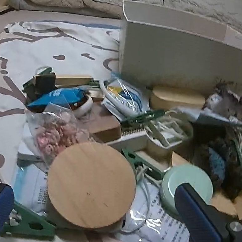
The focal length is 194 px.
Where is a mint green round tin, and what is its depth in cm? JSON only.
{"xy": [184, 174], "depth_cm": 15.6}
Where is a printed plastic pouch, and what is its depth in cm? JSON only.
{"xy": [160, 236], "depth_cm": 12.9}
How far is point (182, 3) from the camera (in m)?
0.706
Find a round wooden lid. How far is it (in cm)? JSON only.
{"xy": [91, 185], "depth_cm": 13.4}
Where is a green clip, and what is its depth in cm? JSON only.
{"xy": [28, 225], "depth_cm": 12.1}
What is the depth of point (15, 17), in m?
0.673
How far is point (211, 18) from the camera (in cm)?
71.2
